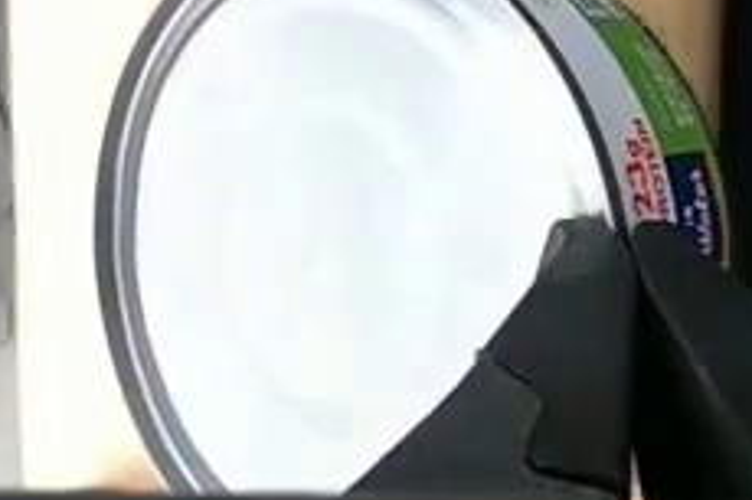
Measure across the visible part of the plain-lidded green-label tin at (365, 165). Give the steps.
Actual size ≈ 9.1 cm
Opposite edges: (104, 324), (627, 7)
Size in pixels = sqrt((627 - 104)^2 + (324 - 7)^2) = 612 px
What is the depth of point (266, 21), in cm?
14.1
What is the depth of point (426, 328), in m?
0.129
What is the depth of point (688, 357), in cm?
7.6
